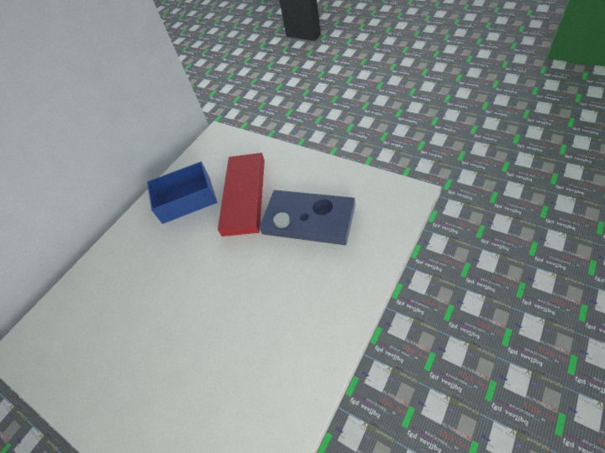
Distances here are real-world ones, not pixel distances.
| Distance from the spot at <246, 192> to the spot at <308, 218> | 7.1 in |
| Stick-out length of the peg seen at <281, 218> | 0.4 in |
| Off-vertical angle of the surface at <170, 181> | 0 deg |
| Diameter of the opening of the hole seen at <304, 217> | 0.9 in |
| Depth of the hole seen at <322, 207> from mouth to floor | 0.9 in |
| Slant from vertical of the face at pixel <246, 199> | 90 deg |
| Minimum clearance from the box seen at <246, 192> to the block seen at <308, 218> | 0.3 in |
